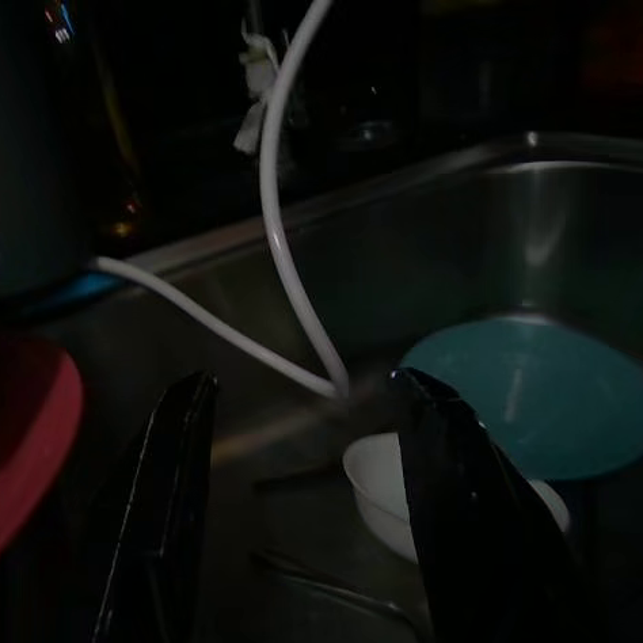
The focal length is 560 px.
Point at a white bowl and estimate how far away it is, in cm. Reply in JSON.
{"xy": [372, 460], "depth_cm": 42.4}
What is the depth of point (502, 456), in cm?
7.9
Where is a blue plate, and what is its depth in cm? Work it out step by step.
Location: (562, 400)
Endpoints: (472, 323), (628, 463)
Span in pixels = sqrt((628 - 472)^2 + (463 - 323)^2) = 210 px
True span: about 19.1 cm
Depth = focal length * true span / span in pixels = 560 * 19.1 / 210 = 50.9 cm
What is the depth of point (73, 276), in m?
0.396
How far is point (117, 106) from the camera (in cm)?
40.7
